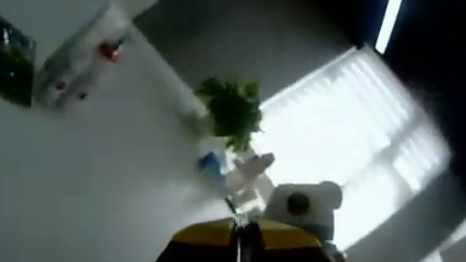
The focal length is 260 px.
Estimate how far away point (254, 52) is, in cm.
294.3
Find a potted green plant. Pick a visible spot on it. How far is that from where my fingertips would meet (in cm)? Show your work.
Where the fingertips would meet: at (242, 201), depth ≈ 12.4 cm
Potted green plant: at (231, 102), depth ≈ 123.0 cm
Ahead = object depth - fingertip depth = 123.0 - 12.4 = 110.6 cm
Right of the fingertips ≈ -7.3 cm
Down from the fingertips ≈ -5.3 cm
Distance = √(ahead² + right² + down²) = √(110.6² + (-7.3)² + (-5.3)²) = 111.0 cm
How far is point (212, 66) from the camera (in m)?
2.964
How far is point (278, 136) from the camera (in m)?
2.556
